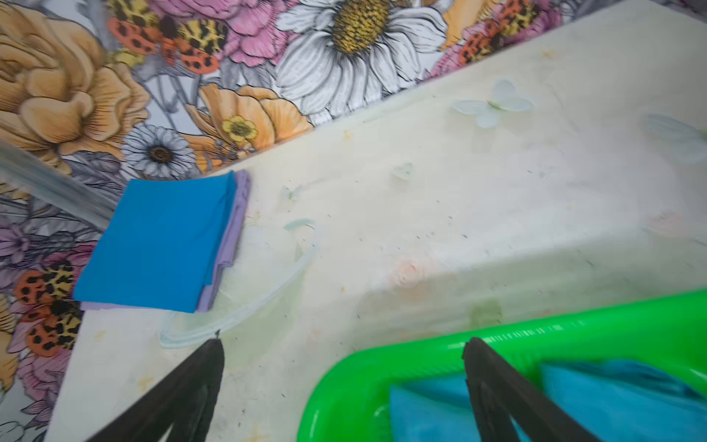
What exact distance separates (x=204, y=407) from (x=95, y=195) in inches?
26.17

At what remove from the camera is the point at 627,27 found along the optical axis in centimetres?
41.6

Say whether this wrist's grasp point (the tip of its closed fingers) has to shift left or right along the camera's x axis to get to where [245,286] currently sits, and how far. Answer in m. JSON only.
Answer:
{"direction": "left", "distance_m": 0.146}

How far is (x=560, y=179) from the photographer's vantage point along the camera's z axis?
32.5 centimetres

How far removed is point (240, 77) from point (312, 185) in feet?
0.71

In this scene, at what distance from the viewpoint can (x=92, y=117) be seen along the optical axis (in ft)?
1.39

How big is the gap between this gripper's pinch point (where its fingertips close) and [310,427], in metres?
0.14

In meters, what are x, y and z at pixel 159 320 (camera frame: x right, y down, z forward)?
(-0.283, 0.154, 0.379)

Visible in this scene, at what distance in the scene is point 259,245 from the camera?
39.9 cm

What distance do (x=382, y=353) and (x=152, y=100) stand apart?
51.3 cm

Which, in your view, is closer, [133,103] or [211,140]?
[133,103]

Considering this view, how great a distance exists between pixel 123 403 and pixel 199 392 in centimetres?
39.8

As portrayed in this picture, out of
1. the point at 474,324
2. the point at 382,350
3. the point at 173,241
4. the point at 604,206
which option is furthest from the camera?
the point at 173,241

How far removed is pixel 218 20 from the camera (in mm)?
366

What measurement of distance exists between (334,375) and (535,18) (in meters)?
0.65

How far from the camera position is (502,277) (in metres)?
0.29

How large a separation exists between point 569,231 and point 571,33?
38.3 cm

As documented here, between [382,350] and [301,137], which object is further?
[301,137]

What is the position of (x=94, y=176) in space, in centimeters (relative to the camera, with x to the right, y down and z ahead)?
(-51.0, -6.8, 50.6)

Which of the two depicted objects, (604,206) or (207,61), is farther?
(207,61)

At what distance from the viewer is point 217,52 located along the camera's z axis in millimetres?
396

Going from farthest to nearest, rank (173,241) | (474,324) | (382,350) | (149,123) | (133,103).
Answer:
1. (149,123)
2. (133,103)
3. (173,241)
4. (474,324)
5. (382,350)

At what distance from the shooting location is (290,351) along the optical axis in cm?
30.9

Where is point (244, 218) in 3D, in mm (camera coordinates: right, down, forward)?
(-175, 10, 435)

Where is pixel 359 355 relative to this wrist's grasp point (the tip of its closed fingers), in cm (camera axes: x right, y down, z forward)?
(1.3, 5.9, 10.9)

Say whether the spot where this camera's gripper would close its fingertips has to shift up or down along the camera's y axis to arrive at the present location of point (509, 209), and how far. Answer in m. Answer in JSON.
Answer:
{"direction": "up", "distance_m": 0.055}

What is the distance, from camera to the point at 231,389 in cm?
30.5
